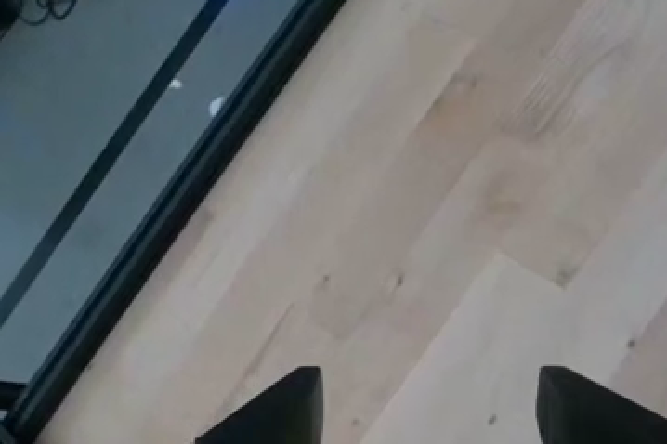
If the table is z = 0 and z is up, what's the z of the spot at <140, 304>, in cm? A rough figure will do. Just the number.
0
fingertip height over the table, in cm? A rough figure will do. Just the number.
24
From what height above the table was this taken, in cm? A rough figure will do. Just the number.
34
